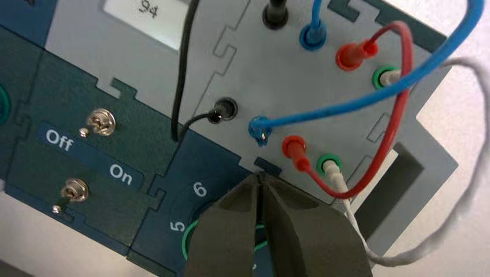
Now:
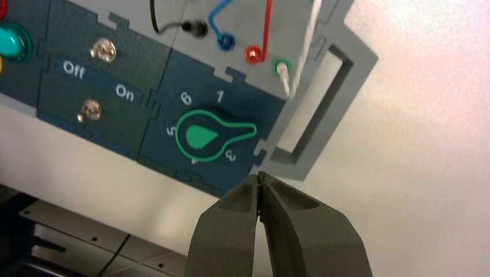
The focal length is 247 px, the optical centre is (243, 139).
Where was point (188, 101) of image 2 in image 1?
[201, 193]
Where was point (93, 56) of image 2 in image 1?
[86, 127]
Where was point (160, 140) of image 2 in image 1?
[161, 235]
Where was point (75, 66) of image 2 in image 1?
[61, 136]
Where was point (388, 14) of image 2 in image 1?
[443, 92]
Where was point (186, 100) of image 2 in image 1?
[199, 192]
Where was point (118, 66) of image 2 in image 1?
[115, 142]
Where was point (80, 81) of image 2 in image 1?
[65, 154]
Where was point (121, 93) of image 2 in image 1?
[116, 174]
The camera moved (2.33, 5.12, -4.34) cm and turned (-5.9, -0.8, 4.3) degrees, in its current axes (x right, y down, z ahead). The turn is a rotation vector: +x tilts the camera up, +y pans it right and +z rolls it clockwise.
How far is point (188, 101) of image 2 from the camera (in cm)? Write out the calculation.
Match in image 1: (201, 193)
Lens distortion: small
Without the rotation = (201, 193) rotated by (5.9, 0.8, -4.3) degrees = (208, 170)
Shift in y = 170 − 101 = 69 px
Pixels from centre = 170 − 139 = 31 px
Depth = (focal length × move down − pixels from centre × move ahead) ÷ shift = (247 × 5.12 − 31 × (-4.34)) ÷ 69 = (1264.64 − (-134.54)) ÷ 69 = 1399.18 ÷ 69 = 20.3 cm
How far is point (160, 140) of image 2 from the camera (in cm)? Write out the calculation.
Match in image 1: (161, 235)
Lens distortion: small
Without the rotation = (161, 235) rotated by (5.9, 0.8, -4.3) degrees = (174, 212)
Shift in y = 212 − 140 = 72 px
Pixels from centre = 212 − 139 = 73 px
Depth = (focal length × move down − pixels from centre × move ahead) ÷ shift = (247 × 5.12 − 73 × (-4.34)) ÷ 72 = (1264.64 − (-316.82)) ÷ 72 = 1581.46 ÷ 72 = 22.0 cm
